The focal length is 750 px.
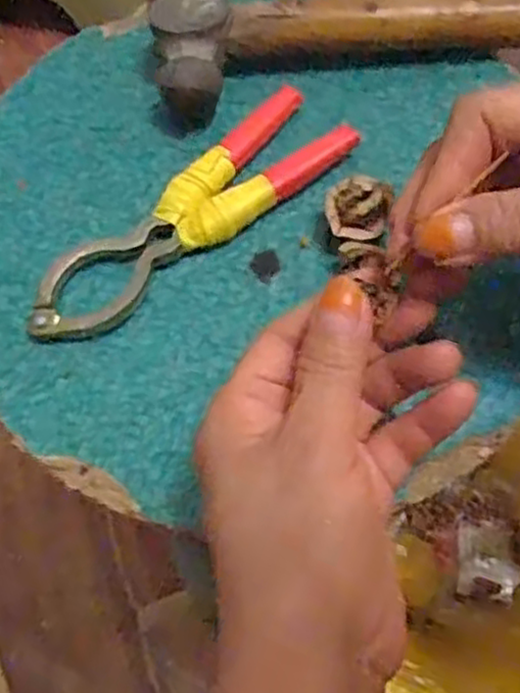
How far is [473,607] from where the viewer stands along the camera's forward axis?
2.070ft

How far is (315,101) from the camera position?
358 mm

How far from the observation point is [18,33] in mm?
986

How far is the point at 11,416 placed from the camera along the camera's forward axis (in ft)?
1.012

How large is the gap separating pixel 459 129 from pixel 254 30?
0.502 ft

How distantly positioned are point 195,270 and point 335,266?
2.42 inches

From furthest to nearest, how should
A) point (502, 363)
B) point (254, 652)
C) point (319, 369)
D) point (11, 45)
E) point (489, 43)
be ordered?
point (11, 45) → point (489, 43) → point (502, 363) → point (319, 369) → point (254, 652)

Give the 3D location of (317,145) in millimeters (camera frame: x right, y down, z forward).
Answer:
(26, -93, 340)

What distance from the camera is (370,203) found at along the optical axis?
0.315m

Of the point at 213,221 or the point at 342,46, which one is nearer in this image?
the point at 213,221

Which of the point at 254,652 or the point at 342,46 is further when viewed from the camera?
the point at 342,46

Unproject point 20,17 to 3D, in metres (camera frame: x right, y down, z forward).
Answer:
(-0.322, -0.443, 0.984)

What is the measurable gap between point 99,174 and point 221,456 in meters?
0.179

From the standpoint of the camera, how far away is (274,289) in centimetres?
32.5

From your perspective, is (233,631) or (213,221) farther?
(213,221)

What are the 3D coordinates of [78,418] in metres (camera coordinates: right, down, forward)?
(-0.072, 0.028, 0.307)

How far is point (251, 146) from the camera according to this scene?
13.88 inches

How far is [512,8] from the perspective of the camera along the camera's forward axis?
0.348 metres

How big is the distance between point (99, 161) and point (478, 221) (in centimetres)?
19.8

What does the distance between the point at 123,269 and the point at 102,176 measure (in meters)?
0.054

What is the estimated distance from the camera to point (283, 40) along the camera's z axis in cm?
35.7

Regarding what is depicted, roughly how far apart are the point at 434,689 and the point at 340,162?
0.296 m

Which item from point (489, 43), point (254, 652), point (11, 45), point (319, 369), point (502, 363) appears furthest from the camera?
point (11, 45)
